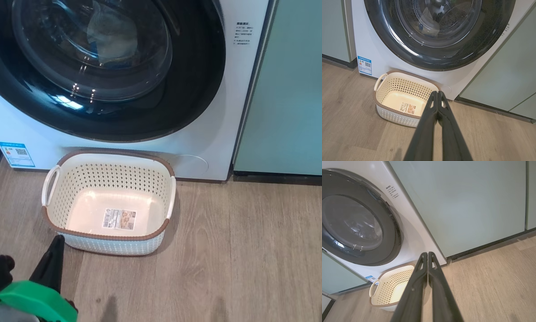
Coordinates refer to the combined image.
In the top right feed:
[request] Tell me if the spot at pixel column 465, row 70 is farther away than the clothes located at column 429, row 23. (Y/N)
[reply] Y.
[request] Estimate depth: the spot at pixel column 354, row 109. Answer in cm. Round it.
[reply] 55 cm.
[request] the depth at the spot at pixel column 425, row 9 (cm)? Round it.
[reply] 40 cm.
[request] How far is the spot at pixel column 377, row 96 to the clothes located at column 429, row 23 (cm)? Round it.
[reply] 38 cm.
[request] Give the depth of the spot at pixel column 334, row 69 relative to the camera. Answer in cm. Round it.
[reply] 67 cm.
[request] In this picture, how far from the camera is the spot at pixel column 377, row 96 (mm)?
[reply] 489 mm.
